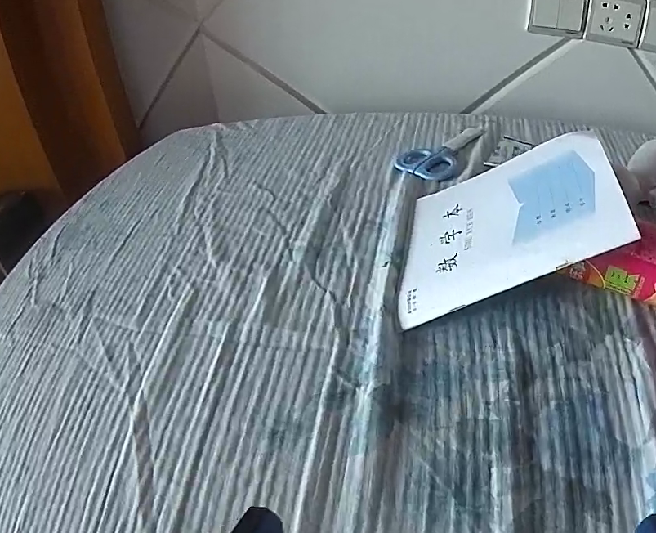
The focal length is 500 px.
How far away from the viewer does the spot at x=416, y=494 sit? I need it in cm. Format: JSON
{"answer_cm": 27.6}

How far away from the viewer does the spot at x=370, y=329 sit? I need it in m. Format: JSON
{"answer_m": 0.376}

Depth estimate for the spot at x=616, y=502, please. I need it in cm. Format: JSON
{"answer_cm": 24.4}

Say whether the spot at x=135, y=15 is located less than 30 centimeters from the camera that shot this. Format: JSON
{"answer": false}

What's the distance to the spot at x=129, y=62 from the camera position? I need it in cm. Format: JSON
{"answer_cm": 76.7}

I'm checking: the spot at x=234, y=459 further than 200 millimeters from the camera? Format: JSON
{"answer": true}

